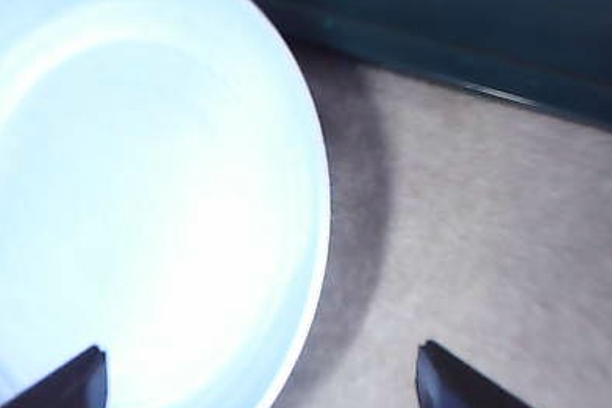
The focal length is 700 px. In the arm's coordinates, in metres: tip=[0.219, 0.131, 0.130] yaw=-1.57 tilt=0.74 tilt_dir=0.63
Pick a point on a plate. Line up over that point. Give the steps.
Plate: at (110, 216)
Spot straight below the gripper: (426, 357)
Error right in the image ≈ -0.120 m
Error up in the image ≈ 0.051 m
Image right, in the arm's axes = (cos(yaw), sin(yaw)) = (cos(-1.57), sin(-1.57)) = (0.001, -1.000)
Image up, in the arm's axes = (-sin(yaw), cos(yaw)) = (1.000, 0.001)
Move = error right * image right + error up * image up = -0.120 * (0.001, -1.000) + 0.051 * (1.000, 0.001) = (0.051, 0.120) m
Goal = tip + move = (0.219, 0.131) + (0.051, 0.120) = (0.270, 0.251) m
Distance to move = sqrt(0.051^2 + 0.120^2) = 0.130 m
Already lined up (within 0.02 m)? 0.130 >= 0.02, so no
